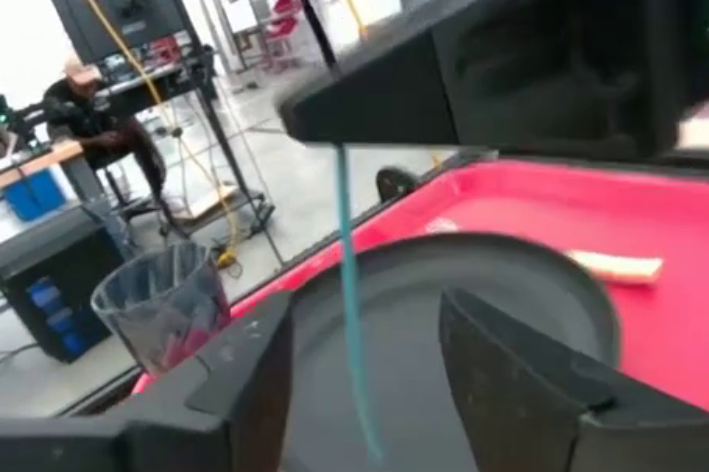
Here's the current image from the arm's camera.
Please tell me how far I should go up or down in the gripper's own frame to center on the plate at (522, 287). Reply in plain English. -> The TCP, moving up or down in the gripper's own frame to center on the plate at (522, 287), needs to go 0.109 m down.
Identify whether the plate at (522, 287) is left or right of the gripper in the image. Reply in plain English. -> For alignment with the plate at (522, 287), the direction of travel is right.
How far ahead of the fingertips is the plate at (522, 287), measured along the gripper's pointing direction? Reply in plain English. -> Counting only the direction the gripper points, the plate at (522, 287) is ahead of the jaw tips by 0.232 m.
